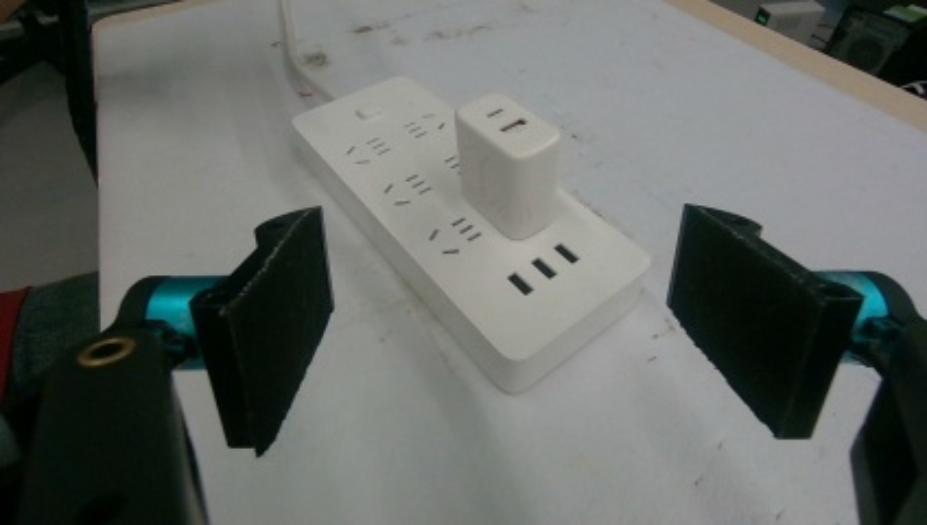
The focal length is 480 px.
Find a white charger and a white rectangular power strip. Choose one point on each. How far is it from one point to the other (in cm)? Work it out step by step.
White charger: at (506, 138), depth ≈ 19.2 cm
White rectangular power strip: at (525, 296), depth ≈ 20.2 cm
Gap across the image ≈ 6.5 cm
Depth gap = 20.2 - 19.2 = 1.0 cm
Total distance = √(gap across the image² + depth gap²) = √(6.5² + 1.0²) = 6.6 cm
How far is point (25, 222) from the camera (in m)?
1.189
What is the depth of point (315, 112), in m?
0.297
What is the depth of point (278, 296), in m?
0.089
